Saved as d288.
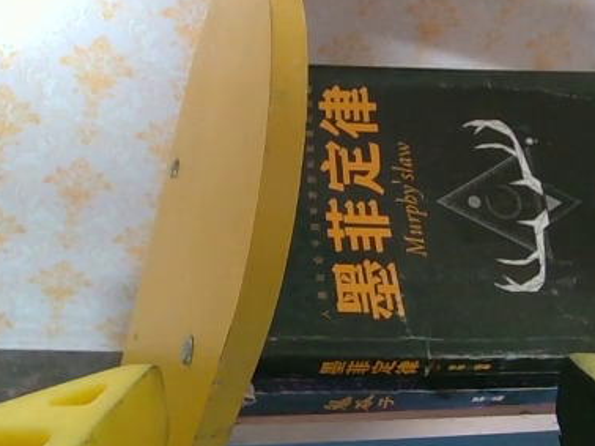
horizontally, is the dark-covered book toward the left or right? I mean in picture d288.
right
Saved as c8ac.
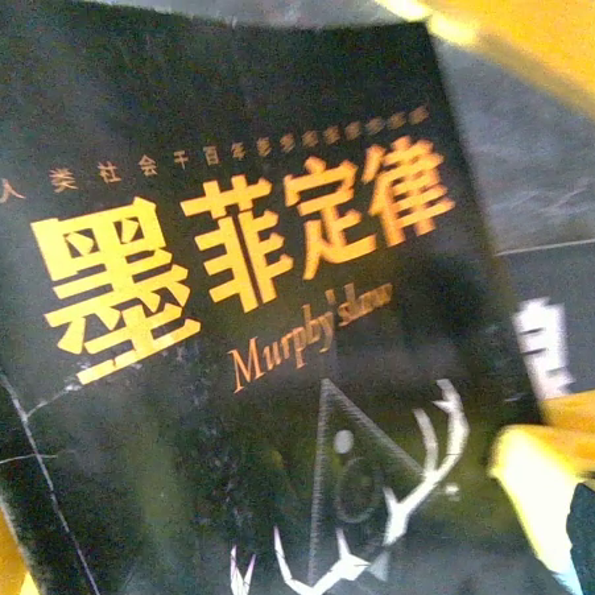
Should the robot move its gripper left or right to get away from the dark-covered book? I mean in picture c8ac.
right
